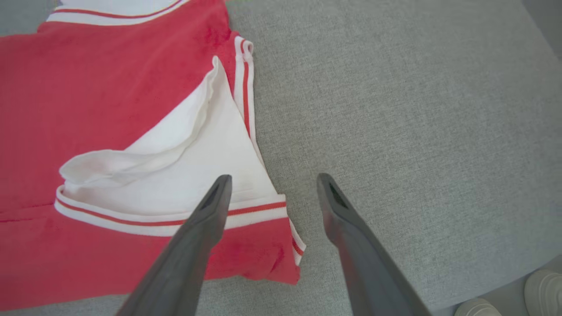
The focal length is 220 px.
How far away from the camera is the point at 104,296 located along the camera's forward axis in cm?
15.7

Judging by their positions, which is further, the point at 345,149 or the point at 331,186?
the point at 345,149

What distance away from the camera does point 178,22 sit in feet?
0.56

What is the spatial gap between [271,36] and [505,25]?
0.21 metres

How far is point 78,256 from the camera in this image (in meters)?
0.14

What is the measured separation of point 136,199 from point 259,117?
0.11m

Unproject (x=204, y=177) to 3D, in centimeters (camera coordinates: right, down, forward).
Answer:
(-5.4, 0.2, 15.2)

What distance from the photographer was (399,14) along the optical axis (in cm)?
17.5

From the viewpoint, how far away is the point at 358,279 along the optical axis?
0.07 meters

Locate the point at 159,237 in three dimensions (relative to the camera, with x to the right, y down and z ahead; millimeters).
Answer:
(-84, 43, 147)

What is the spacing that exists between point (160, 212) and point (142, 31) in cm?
15.0

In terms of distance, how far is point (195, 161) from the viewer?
0.15m

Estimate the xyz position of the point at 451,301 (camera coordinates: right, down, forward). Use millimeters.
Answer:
(127, 95, 154)

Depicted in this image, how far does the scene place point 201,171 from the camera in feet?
0.50

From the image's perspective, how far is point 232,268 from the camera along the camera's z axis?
0.15 m

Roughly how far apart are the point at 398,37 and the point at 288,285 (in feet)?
0.70

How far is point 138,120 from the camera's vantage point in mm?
159

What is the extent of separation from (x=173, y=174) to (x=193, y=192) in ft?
0.06

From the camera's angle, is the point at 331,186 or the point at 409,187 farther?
the point at 409,187

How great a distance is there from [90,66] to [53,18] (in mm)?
65
